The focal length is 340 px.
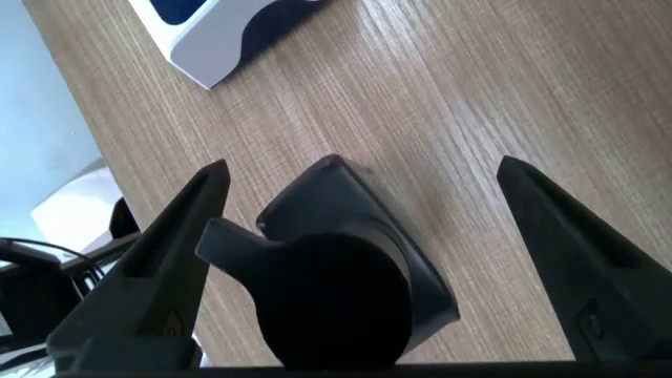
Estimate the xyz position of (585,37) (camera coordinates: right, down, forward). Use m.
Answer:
(0.133, -0.079, 0.178)

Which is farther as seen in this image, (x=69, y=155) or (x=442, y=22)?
(x=69, y=155)

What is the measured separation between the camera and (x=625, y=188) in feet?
0.576

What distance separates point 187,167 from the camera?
0.705 feet

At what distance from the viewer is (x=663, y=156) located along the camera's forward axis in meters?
0.173

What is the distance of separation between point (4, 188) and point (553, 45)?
149.8 cm

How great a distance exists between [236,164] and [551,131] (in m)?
0.179

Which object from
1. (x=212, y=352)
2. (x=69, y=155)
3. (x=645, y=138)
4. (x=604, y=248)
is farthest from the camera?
(x=69, y=155)

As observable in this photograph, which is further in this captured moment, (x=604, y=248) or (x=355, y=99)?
(x=355, y=99)

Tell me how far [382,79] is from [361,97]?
1.5 cm

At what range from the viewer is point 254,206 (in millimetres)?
208

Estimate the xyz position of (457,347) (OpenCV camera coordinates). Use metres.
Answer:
(0.069, 0.089, 0.189)

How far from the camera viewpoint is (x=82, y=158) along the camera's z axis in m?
1.059

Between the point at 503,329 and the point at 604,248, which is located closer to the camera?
the point at 604,248

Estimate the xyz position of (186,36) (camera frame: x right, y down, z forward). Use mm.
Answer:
(-67, -69, 154)

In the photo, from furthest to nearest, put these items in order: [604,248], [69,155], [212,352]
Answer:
1. [69,155]
2. [212,352]
3. [604,248]

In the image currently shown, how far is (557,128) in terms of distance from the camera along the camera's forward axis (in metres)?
0.180

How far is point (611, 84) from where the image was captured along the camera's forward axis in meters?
0.176

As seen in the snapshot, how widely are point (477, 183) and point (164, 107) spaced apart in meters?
0.196

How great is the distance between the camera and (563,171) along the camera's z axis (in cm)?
18.0

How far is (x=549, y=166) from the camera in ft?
0.594

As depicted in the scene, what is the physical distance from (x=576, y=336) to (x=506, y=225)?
11.1 cm

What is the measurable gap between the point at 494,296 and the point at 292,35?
0.188 m
